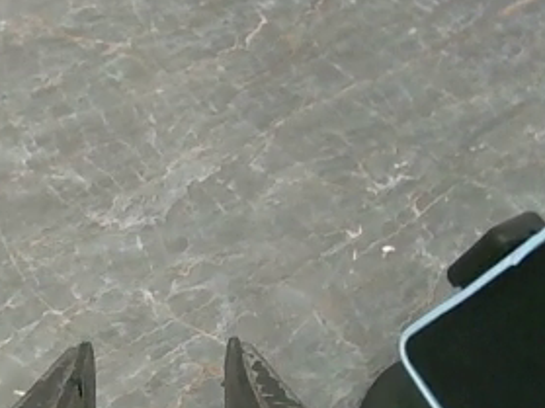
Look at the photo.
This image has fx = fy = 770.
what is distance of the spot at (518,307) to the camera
Approx. 0.280 metres.
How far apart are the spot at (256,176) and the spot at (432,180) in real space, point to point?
Approx. 0.124 metres.
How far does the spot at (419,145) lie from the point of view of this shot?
Approx. 0.582 metres.
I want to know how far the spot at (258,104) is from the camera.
Approx. 0.594 metres.
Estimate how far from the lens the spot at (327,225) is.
Approx. 0.527 metres.
